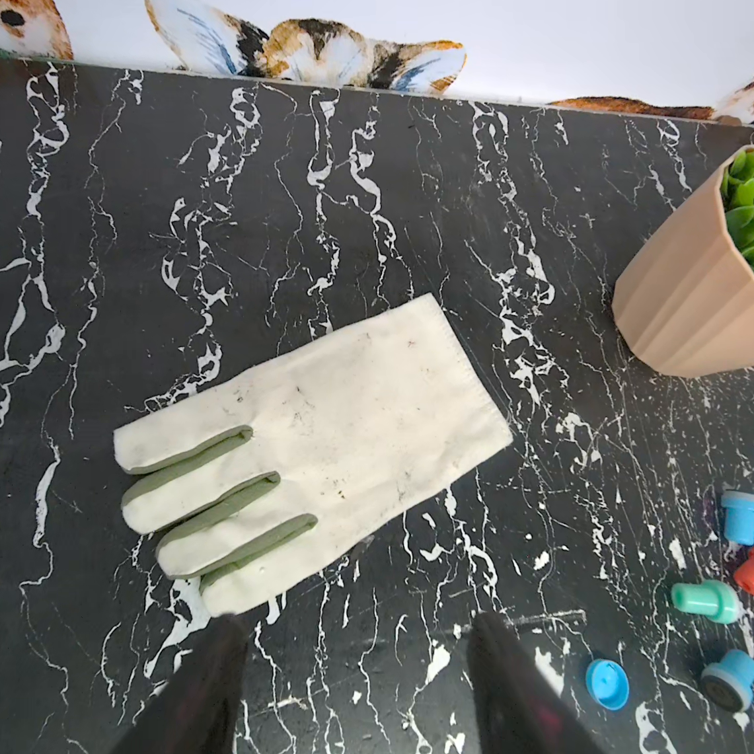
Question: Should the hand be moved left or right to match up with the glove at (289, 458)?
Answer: left

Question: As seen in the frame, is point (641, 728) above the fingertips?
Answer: no

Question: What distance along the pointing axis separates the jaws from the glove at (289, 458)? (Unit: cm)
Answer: 18.4

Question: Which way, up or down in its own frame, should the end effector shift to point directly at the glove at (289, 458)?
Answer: down

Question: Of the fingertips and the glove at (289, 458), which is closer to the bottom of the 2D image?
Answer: the fingertips

